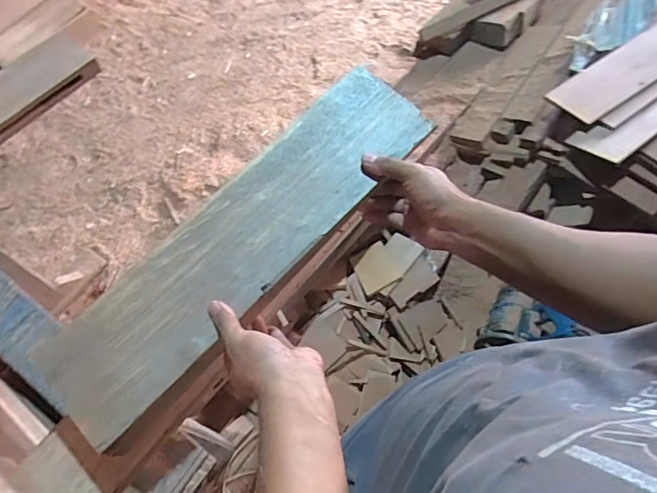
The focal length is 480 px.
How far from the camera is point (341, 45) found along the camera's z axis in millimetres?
1945

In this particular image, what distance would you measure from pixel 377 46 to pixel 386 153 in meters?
1.528

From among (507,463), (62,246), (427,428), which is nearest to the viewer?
(507,463)

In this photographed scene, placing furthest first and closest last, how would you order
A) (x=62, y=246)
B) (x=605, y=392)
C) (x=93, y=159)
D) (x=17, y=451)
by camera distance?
1. (x=93, y=159)
2. (x=62, y=246)
3. (x=17, y=451)
4. (x=605, y=392)

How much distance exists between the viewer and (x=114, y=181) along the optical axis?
1.684 m

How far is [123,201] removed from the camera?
1647mm

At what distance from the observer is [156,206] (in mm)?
1638

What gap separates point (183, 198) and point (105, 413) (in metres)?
1.223

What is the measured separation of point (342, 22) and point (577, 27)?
3.360ft

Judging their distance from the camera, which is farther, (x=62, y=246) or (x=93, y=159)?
(x=93, y=159)

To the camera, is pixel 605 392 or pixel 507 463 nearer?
pixel 507 463

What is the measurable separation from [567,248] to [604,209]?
817mm

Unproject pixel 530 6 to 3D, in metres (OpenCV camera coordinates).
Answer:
(0.552, -0.657, 1.330)

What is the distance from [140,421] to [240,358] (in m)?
0.161

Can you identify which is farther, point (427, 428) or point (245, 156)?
point (245, 156)

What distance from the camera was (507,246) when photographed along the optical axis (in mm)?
505

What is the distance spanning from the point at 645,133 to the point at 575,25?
39.8 cm

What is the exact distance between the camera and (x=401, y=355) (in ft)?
4.308

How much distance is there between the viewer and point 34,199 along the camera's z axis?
165.3 centimetres

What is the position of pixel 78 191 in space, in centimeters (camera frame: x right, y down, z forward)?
(-88.5, -19.6, 166.3)

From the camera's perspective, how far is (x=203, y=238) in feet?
1.826

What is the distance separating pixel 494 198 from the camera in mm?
1322

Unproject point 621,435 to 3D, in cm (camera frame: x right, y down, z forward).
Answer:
(12.0, 7.7, 20.1)
